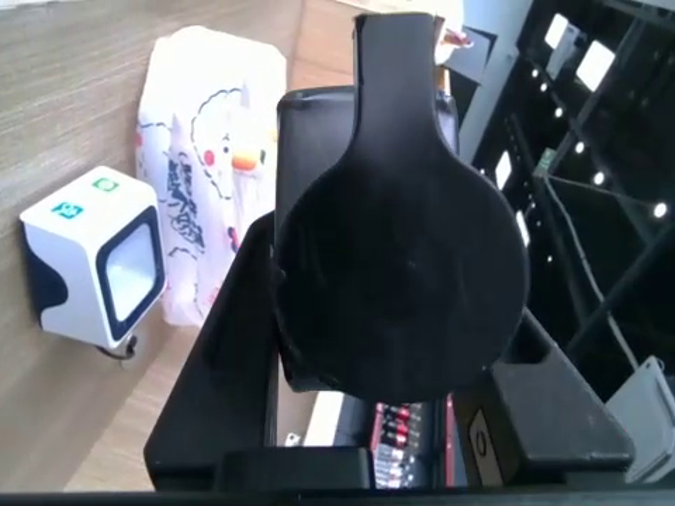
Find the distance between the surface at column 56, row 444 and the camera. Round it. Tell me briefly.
Around 17 in.
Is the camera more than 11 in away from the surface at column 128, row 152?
Yes
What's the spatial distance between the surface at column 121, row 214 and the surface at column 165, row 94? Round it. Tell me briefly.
They're about 5 in apart.
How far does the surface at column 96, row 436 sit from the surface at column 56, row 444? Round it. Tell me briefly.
Approximately 3 in.
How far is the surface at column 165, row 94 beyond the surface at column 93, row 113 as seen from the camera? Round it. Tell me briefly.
It's 2 in farther away.
